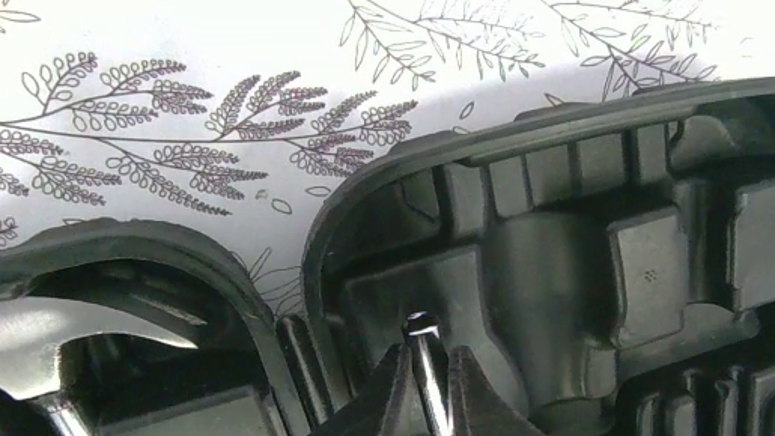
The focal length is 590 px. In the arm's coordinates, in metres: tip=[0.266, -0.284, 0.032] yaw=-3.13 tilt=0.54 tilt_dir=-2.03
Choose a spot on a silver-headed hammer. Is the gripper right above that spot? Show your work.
Silver-headed hammer: pixel (18, 346)
Where the gripper would land: (428, 358)
Error right in the image ~ -0.091 m
Error up in the image ~ 0.014 m
Image right, in the arm's axes = (cos(yaw), sin(yaw)) = (cos(-3.13), sin(-3.13)) = (-1.000, -0.012)
Image up, in the arm's axes = (-sin(yaw), cos(yaw)) = (0.012, -1.000)
Move = error right * image right + error up * image up = -0.091 * (-1.000, -0.012) + 0.014 * (0.012, -1.000) = (0.091, -0.013) m
Goal = tip + move = (0.266, -0.284) + (0.091, -0.013) = (0.357, -0.297) m
Distance to move = sqrt(0.091**2 + (-0.013)**2) = 0.092 m
Lined up (within 0.02 m)? 0.092 >= 0.02, so no
